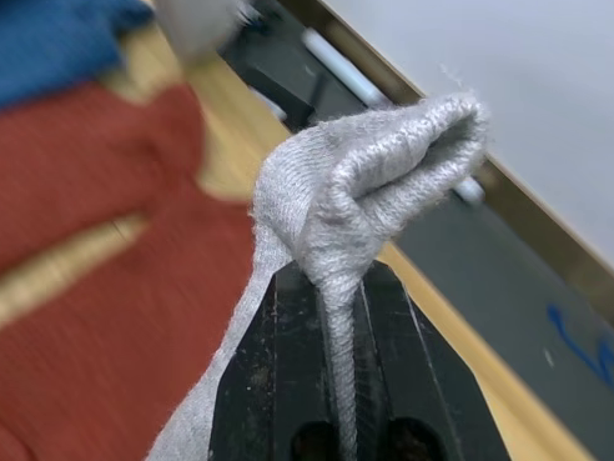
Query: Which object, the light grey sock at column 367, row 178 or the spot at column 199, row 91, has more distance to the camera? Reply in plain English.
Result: My answer is the spot at column 199, row 91.
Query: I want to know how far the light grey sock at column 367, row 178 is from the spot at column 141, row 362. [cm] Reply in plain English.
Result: My estimate is 13.6 centimeters.
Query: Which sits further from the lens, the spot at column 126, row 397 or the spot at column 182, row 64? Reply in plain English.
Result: Looks like the spot at column 182, row 64.
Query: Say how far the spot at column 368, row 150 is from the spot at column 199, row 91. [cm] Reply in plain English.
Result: approx 21.0 centimeters
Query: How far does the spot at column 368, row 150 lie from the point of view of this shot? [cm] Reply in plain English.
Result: The spot at column 368, row 150 sits about 7.8 centimeters away.
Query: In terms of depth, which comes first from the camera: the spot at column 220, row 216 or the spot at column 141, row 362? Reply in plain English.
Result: Looks like the spot at column 141, row 362.
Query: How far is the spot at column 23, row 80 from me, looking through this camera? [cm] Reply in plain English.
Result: That's 23.0 centimeters.
